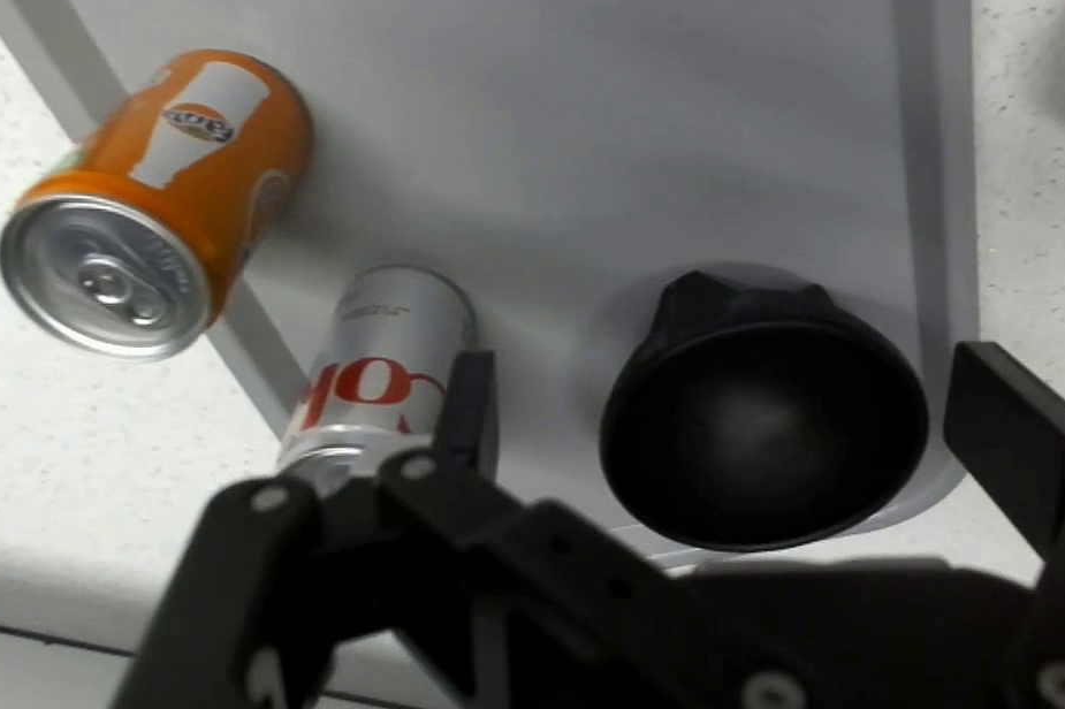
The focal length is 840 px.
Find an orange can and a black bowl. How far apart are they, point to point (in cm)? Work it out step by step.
Orange can: at (135, 229), depth ~ 21.5 cm
Black bowl: at (765, 413), depth ~ 36.2 cm
Offset in the image plane ~ 20.8 cm
Depth offset = 36.2 - 21.5 = 14.7 cm
Straight-line distance = sqrt(offset in the image plane**2 + depth offset**2) = sqrt(20.8**2 + 14.7**2) = 25.5 cm
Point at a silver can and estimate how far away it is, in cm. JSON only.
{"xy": [401, 333], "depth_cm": 30.5}
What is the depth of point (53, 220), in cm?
21.4
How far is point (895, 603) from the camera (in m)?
0.088
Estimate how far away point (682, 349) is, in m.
0.291
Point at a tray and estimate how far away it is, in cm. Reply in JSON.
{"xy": [631, 74], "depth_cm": 29.8}
